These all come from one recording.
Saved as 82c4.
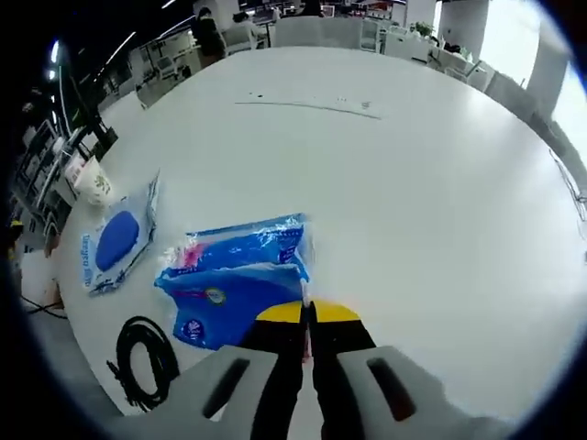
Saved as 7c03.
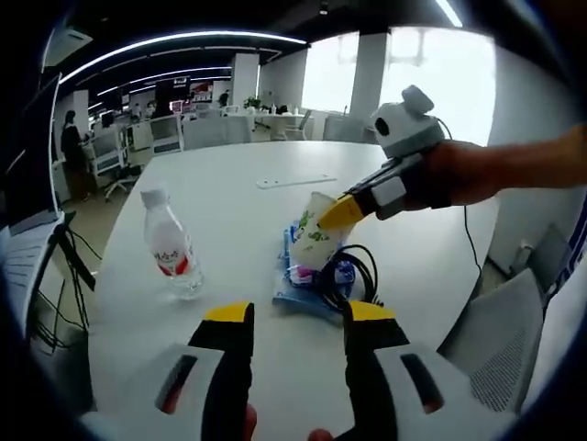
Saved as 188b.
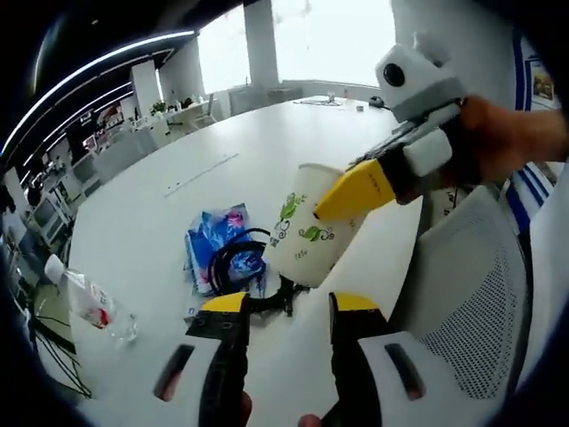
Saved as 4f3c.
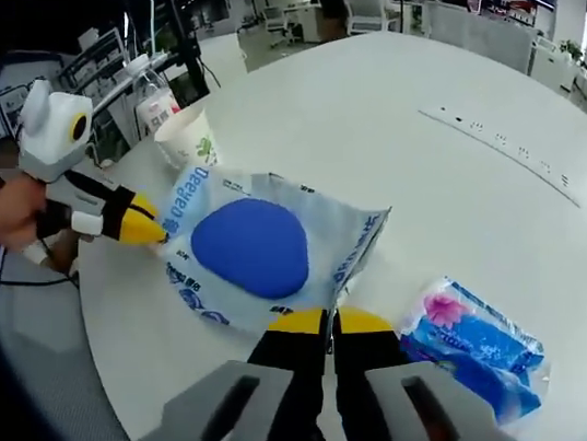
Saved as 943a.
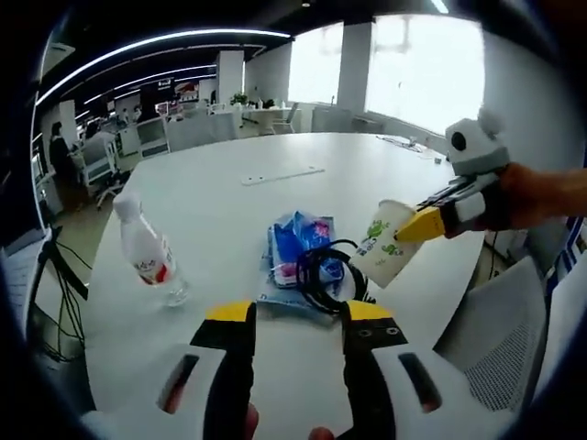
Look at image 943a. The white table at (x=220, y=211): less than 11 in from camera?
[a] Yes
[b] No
[b] No
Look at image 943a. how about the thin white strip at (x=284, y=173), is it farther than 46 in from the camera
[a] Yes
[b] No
[b] No
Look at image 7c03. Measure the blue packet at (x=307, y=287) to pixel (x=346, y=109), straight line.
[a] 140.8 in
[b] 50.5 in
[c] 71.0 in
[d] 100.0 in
[a] 140.8 in
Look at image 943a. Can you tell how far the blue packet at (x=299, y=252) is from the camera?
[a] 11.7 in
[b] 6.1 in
[a] 11.7 in
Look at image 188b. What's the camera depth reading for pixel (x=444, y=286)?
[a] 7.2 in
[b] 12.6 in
[a] 7.2 in
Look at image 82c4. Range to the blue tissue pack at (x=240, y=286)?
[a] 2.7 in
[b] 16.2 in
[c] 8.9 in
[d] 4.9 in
[d] 4.9 in
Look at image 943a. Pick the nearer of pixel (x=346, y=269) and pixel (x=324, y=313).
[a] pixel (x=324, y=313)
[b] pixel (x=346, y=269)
[a] pixel (x=324, y=313)
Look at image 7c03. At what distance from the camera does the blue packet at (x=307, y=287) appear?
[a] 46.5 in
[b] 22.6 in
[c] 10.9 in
[c] 10.9 in
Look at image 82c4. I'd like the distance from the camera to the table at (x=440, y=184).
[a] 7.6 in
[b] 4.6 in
[a] 7.6 in
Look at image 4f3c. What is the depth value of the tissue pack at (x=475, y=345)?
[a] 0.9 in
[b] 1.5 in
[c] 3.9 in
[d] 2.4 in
[c] 3.9 in
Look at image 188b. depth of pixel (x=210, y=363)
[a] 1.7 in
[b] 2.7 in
[a] 1.7 in
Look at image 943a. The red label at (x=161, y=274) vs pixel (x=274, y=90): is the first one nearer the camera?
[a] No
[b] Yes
[b] Yes
